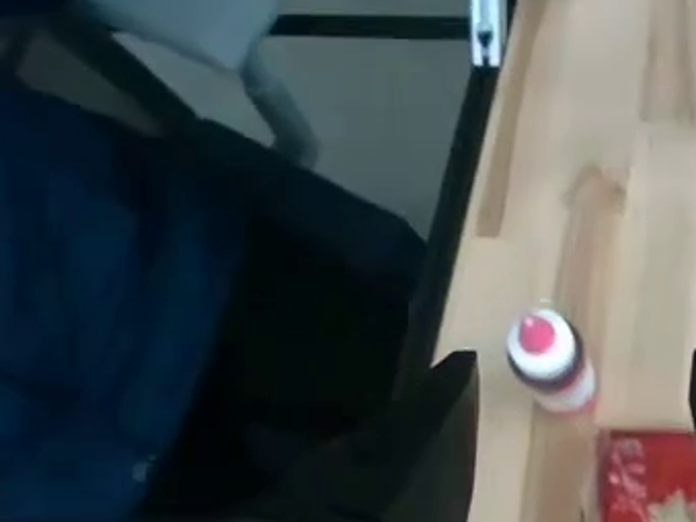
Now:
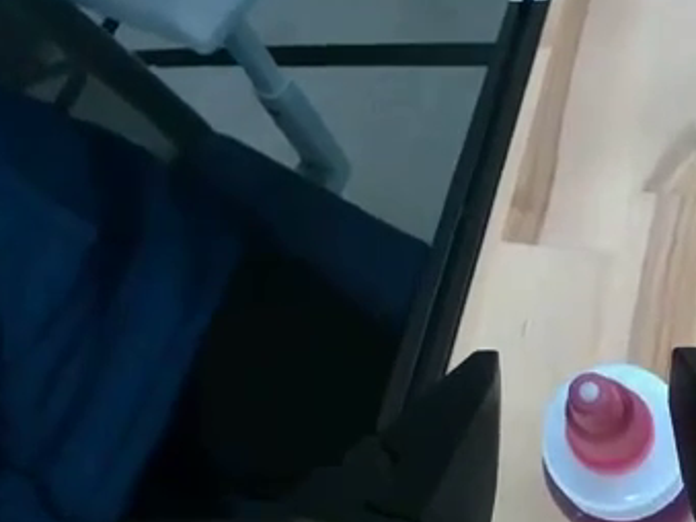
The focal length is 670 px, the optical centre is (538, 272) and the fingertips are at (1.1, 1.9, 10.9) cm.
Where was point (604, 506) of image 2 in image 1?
[539, 371]
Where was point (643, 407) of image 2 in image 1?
[559, 327]
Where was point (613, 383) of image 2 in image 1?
[543, 319]
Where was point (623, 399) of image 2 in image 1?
[548, 324]
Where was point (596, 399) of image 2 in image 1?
[534, 325]
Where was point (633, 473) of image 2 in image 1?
[551, 357]
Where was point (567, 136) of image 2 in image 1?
[514, 165]
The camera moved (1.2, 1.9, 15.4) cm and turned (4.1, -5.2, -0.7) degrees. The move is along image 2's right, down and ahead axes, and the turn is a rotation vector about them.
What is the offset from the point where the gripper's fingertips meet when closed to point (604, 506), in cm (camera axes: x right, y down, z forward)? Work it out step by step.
Same point in image 1: (539, 371)
Lens distortion: small
Corrected for the turn = (539, 371) rotated by (-4.1, 5.2, 0.7) degrees = (599, 422)
Shift in y = 422 − 506 = -84 px
Pixels from centre = 422 − 272 = 150 px
Depth = (focal length × move down − pixels from centre × move ahead) ÷ shift = (670 × 1.9 − 150 × 15.4) ÷ (-84) = (1273 − 2310) ÷ (-84) = -1037 ÷ (-84) = 12.3 cm
Right of the camera = (x − centre x) × depth ÷ focal length = (604 − 538) × 12.3 ÷ 670 = 1.2 cm
Down from the camera = (y − centre y) × depth ÷ focal length = (506 − 272) × 12.3 ÷ 670 = 4.3 cm
Offset = (right, down, depth) − fingertips = (1.2, 4.3, 12.3) − (1.1, 1.9, 10.9) = (0.1, 2.4, 1.4) cm
Would closing now pinch that exact spot? no
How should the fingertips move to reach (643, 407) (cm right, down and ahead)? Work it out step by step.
Same point in image 1: (559, 327)
Lens distortion: small
Corrected for the turn = (559, 327) rotated by (-4.1, 5.2, 0.7) degrees = (620, 377)
Shift in y = 377 − 407 = -30 px
Pixels from centre = 377 − 272 = 105 px
Depth = (focal length × move down − pixels from centre × move ahead) ÷ shift = (670 × 1.9 − 105 × 15.4) ÷ (-30) = (1273 − 1617) ÷ (-30) = -344 ÷ (-30) = 11.5 cm
Right of the camera = (x − centre x) × depth ÷ focal length = (643 − 538) × 11.5 ÷ 670 = 1.8 cm
Down from the camera = (y − centre y) × depth ÷ focal length = (407 − 272) × 11.5 ÷ 670 = 2.3 cm
Offset = (right, down, depth) − fingertips = (1.8, 2.3, 11.5) − (1.1, 1.9, 10.9) = (0.7, 0.4, 0.6) cm
Would closing now pinch that exact spot? maybe
